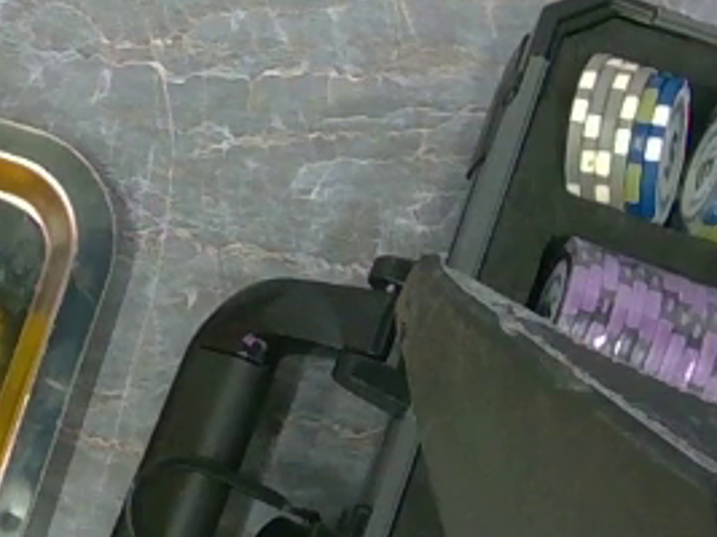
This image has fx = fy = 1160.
Input: The spot at 460,162 — depth, in millimetres? Number only.
Output: 359
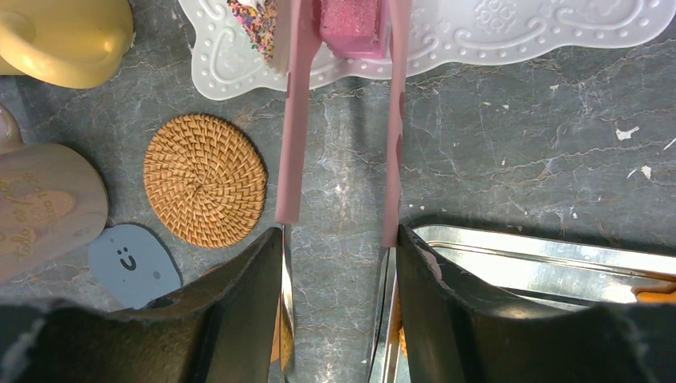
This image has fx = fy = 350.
Input: The spot at 599,85 — depth, in millimetres? Number only.
Output: 185
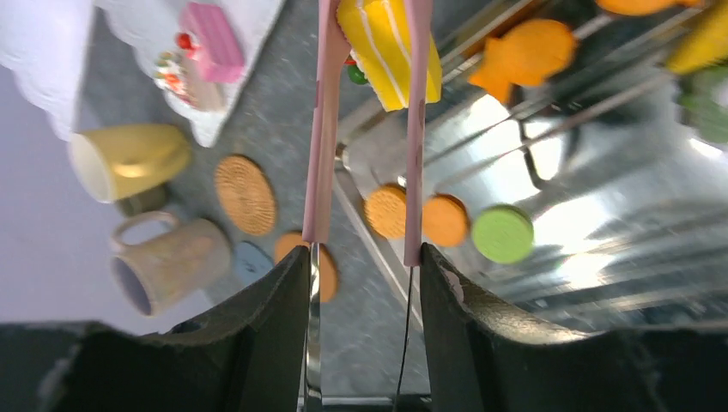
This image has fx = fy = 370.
Input: The spot at 687,76 — depth, in millimetres? Number only.
Output: 193
